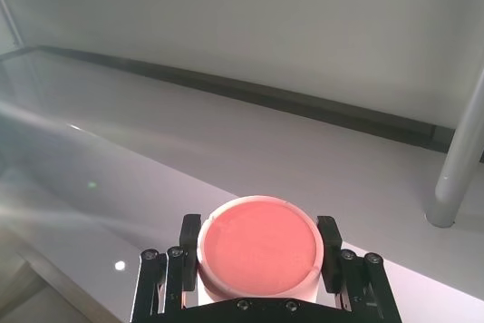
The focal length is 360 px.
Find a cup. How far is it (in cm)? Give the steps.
Pixel: (258, 250)
Endpoints: (198, 248), (323, 248)
Apparent size = 323 - 198 = 125 px
True size: about 5.4 cm
Depth = focal length * true size / apparent size = 360 * 5.4 / 125 = 15.6 cm
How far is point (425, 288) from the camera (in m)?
0.587
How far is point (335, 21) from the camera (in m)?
0.800
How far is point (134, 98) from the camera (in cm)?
120.2
